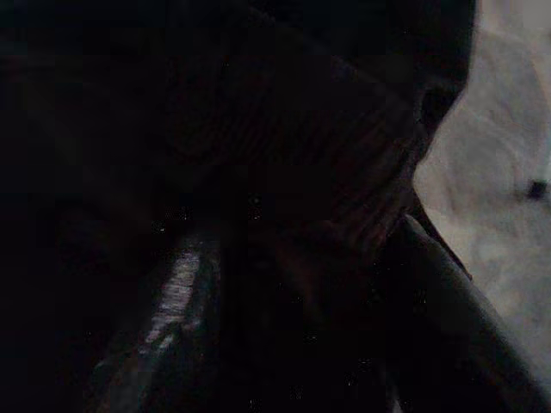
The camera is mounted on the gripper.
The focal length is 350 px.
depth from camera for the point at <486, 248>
The point at <486, 248> sits about 603 mm away.
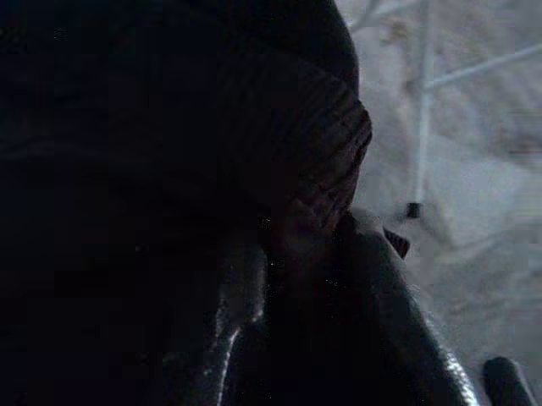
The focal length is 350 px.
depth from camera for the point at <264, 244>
The point at <264, 244> sits about 70 mm away.
